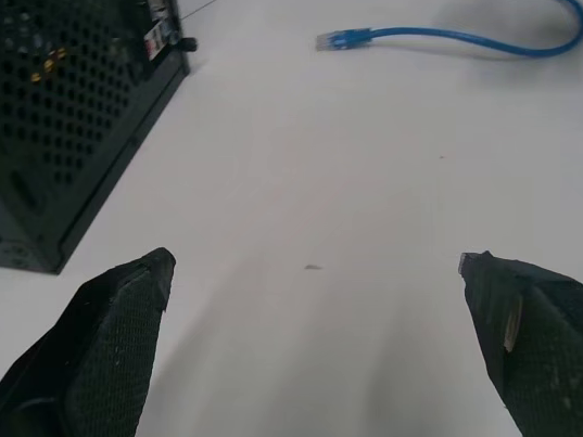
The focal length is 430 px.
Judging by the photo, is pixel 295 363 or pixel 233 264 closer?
pixel 295 363

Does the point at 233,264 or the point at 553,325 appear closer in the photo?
the point at 553,325

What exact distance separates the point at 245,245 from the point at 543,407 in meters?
0.141

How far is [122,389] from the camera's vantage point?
7.0cm

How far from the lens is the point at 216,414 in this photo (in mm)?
141

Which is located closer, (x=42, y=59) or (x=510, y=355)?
(x=510, y=355)

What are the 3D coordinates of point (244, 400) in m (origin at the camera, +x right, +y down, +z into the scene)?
(-0.016, 0.063, 0.145)

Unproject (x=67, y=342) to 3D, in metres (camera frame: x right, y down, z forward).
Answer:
(-0.033, 0.019, 0.062)

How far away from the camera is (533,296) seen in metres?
0.072

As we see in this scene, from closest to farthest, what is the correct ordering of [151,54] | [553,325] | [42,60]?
[553,325]
[42,60]
[151,54]

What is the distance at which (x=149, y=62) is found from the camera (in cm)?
25.4

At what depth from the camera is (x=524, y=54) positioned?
0.978 feet

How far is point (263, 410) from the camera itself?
0.468 feet

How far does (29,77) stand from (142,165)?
84 mm

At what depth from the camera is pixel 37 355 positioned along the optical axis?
6.1cm

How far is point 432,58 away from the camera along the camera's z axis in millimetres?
302

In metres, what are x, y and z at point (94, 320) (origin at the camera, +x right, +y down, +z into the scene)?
(-0.031, 0.016, 0.066)

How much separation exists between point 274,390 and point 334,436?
0.025 m

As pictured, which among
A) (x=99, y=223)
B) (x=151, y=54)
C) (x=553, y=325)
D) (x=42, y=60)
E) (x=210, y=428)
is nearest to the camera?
(x=553, y=325)

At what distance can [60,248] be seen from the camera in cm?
18.6

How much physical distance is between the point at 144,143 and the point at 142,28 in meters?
0.064

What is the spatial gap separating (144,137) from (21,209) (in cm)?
10.5
